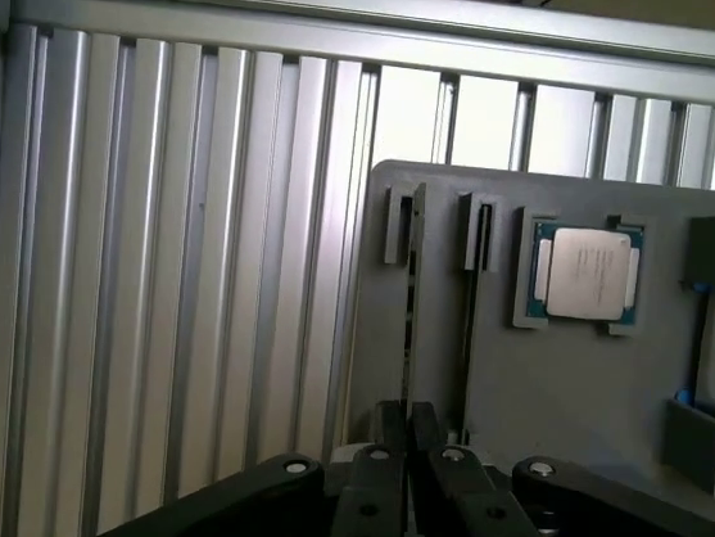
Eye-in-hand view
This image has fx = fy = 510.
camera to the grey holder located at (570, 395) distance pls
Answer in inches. 9.9 inches.
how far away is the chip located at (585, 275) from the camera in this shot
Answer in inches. 9.3 inches.
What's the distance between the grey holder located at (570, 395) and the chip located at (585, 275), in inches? 2.4 inches.
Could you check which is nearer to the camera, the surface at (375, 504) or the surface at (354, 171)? The surface at (375, 504).
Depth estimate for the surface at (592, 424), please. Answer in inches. 9.9 inches.
